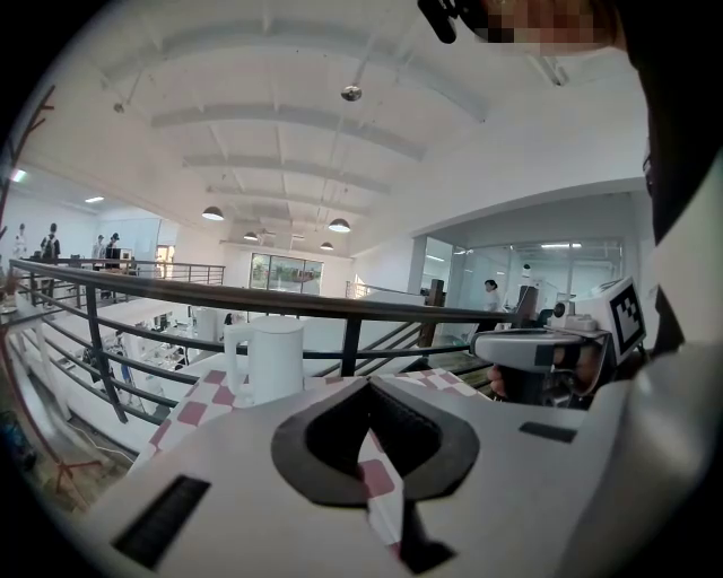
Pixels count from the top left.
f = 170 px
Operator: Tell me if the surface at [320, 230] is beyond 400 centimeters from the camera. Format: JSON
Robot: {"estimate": true}
